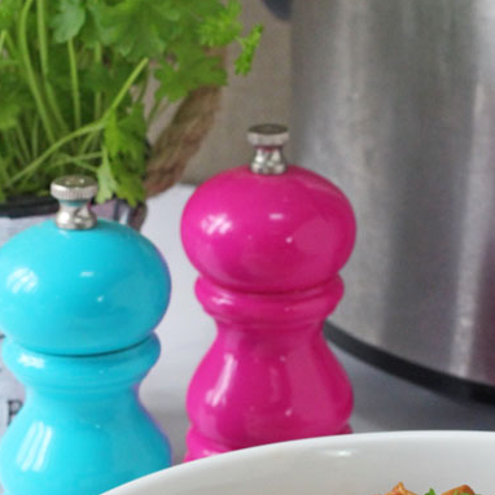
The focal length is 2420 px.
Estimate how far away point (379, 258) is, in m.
0.799
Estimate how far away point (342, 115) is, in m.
0.800
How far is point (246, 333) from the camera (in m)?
0.751
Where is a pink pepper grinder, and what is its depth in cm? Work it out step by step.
Pixel: (266, 301)
Edge pixels: (263, 443), (274, 123)
Size in pixels = sqrt((274 - 263)**2 + (443 - 123)**2) = 320 px
Actual size ~ 9.8 cm
Depth = focal length * actual size / size in pixels = 2420 * 9.8 / 320 = 74.1 cm
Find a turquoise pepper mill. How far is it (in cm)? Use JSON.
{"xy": [75, 360], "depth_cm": 70.6}
